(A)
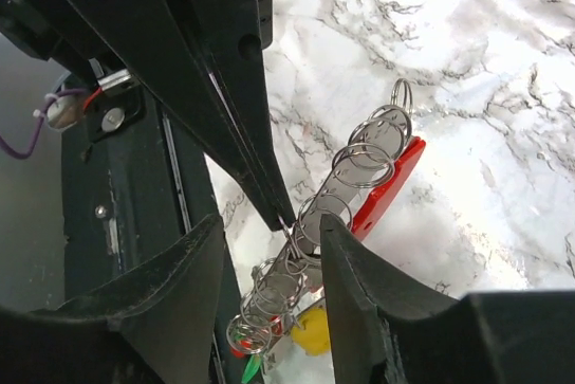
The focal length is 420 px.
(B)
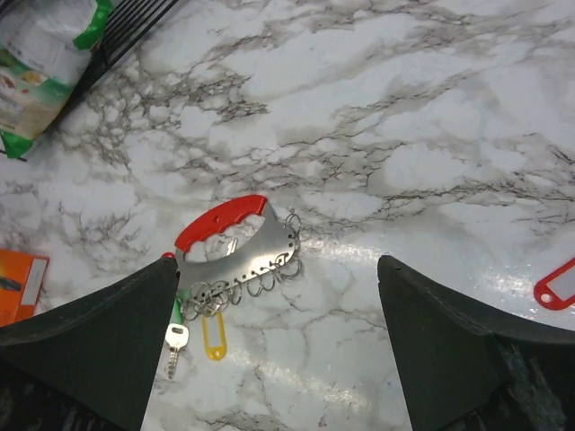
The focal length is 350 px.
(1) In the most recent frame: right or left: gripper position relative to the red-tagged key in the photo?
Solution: left
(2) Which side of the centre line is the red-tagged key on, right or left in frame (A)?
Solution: right
